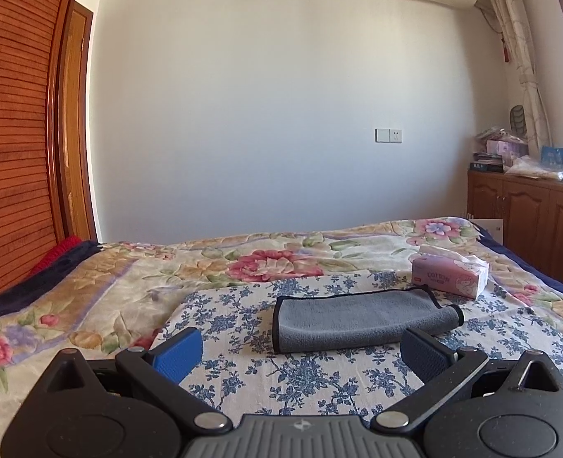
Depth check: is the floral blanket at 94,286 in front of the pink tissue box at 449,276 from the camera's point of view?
No.

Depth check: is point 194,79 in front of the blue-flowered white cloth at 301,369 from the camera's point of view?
No.

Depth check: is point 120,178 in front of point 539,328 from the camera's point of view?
No.

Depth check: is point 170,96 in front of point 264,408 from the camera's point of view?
No.

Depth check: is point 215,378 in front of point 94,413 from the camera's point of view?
No.

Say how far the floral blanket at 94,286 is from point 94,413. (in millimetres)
Approximately 744 mm.

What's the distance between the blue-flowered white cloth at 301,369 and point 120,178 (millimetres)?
Approximately 1835 mm.

